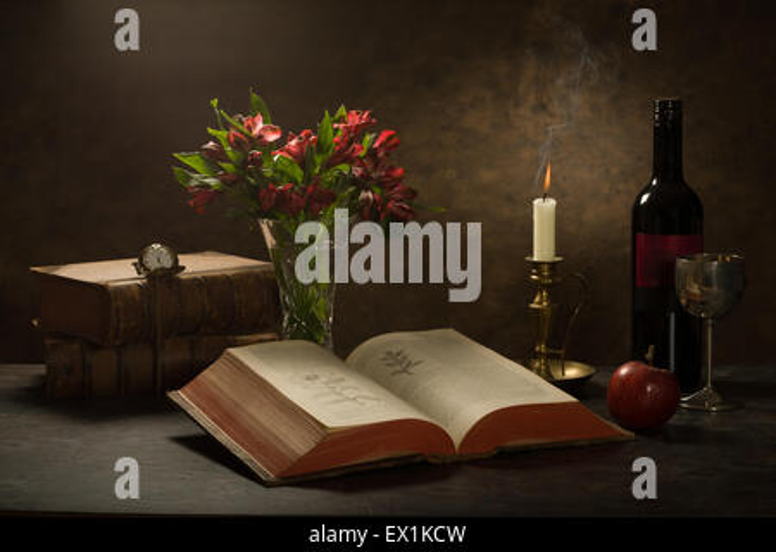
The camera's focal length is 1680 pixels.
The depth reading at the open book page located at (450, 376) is one hundred fifty-four centimetres.
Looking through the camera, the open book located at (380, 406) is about one hundred forty-five centimetres away.
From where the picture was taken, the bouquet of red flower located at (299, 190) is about one hundred sixty-four centimetres away.
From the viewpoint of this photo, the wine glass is one hundred sixty-one centimetres away.
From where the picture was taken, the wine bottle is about one hundred sixty-six centimetres away.
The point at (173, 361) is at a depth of one hundred sixty-eight centimetres.
